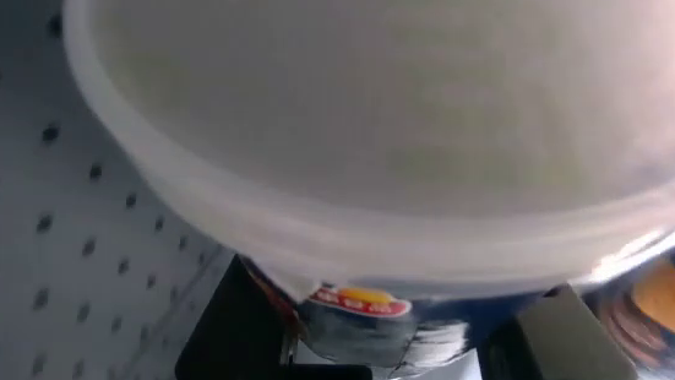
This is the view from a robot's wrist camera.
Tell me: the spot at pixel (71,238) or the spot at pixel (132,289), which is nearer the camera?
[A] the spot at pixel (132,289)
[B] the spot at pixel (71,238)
B
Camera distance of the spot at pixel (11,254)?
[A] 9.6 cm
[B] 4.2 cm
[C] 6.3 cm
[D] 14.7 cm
D
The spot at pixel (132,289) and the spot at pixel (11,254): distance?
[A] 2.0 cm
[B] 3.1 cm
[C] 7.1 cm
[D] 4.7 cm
C
